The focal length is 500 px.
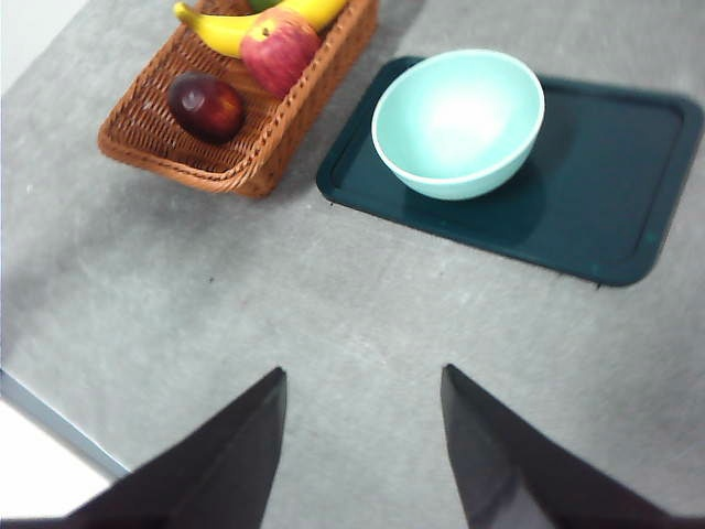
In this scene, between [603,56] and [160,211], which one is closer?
[603,56]

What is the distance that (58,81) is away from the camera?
2.140 feet

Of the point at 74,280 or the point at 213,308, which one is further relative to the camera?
the point at 74,280

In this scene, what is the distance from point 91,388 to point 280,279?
7.08 inches

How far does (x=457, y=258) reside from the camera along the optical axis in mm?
368

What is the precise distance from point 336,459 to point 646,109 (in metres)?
0.337

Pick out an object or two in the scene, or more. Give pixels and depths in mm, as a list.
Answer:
- red apple (278, 52): 429 mm
- dark teal rectangular tray (616, 186): 352 mm
- brown woven wicker basket (269, 144): 391 mm

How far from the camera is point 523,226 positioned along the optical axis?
0.360 metres

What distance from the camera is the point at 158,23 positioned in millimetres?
644

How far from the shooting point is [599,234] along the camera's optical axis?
34.0 cm

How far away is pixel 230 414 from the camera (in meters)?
0.096

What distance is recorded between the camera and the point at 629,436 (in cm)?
28.5

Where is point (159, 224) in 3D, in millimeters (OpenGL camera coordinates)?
(-193, 37, -476)

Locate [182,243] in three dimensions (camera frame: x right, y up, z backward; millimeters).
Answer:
(-164, 18, -456)

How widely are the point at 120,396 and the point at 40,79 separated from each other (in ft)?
1.653

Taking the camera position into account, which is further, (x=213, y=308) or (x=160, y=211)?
(x=160, y=211)

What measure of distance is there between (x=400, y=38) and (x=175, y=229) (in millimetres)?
289

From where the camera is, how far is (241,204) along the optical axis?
45.6 centimetres
